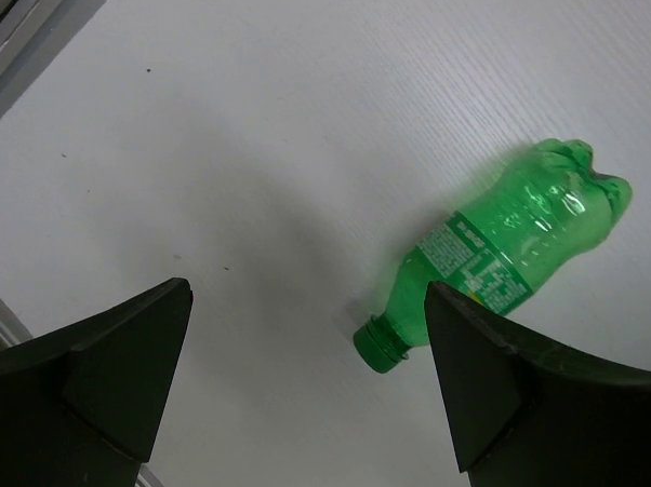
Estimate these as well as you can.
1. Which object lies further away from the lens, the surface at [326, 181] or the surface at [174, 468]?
surface at [174, 468]
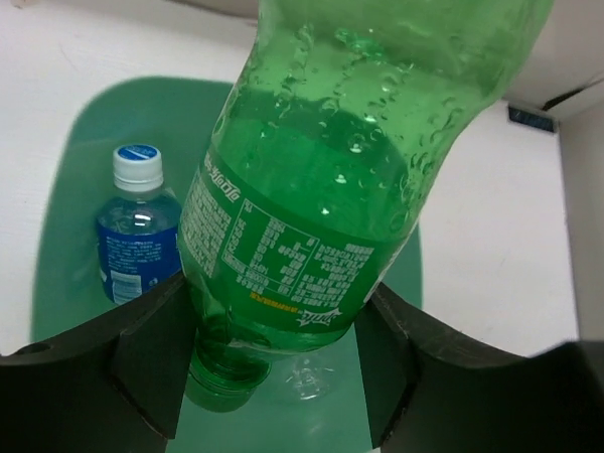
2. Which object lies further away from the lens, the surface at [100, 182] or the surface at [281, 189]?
surface at [100, 182]
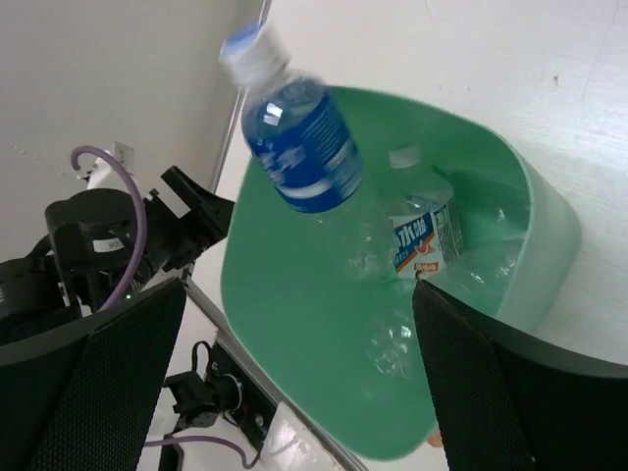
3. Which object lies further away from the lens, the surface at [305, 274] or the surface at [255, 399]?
surface at [255, 399]
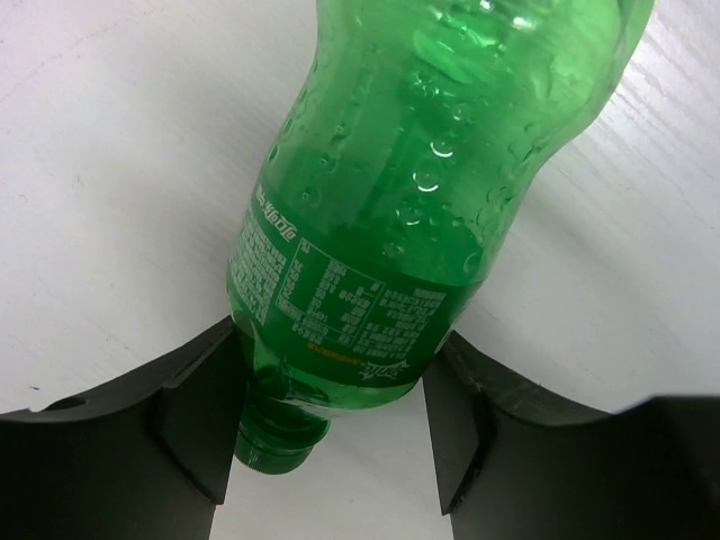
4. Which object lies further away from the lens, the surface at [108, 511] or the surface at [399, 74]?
surface at [399, 74]
